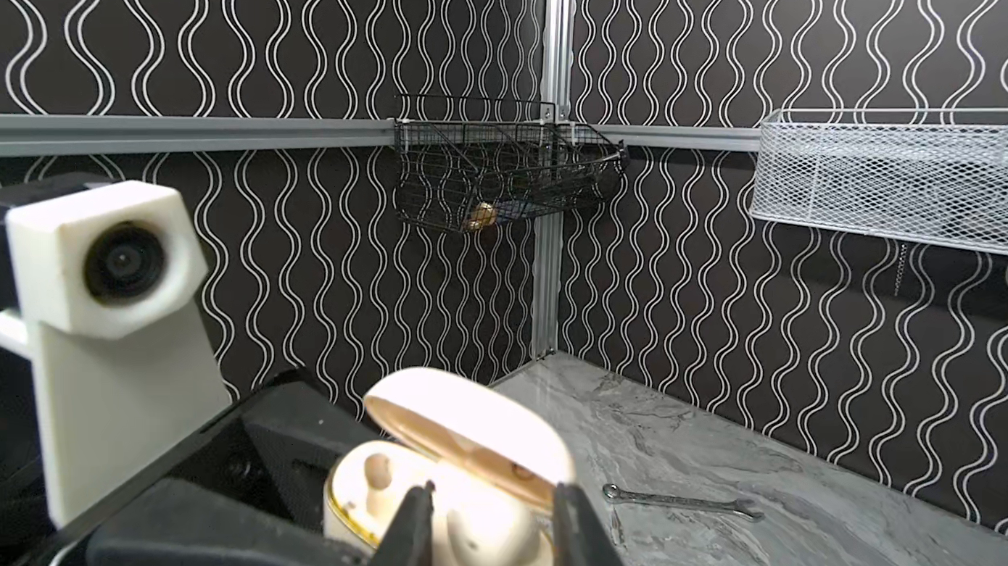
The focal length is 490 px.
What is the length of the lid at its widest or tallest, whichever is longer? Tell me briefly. around 5.2 centimetres
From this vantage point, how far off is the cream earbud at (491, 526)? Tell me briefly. 9.3 centimetres or so.
